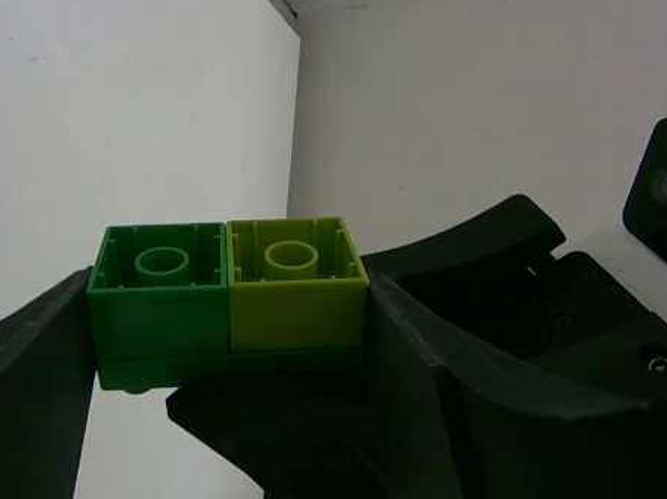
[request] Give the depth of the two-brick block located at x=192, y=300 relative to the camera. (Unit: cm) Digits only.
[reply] 13.0
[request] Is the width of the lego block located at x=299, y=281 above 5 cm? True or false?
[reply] False.
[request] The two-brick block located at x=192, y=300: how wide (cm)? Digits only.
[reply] 3.7
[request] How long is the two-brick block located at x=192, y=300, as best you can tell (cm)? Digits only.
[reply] 6.2
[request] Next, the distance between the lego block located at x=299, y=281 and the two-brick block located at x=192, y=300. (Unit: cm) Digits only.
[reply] 2.4
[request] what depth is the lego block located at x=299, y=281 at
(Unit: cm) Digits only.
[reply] 13.2
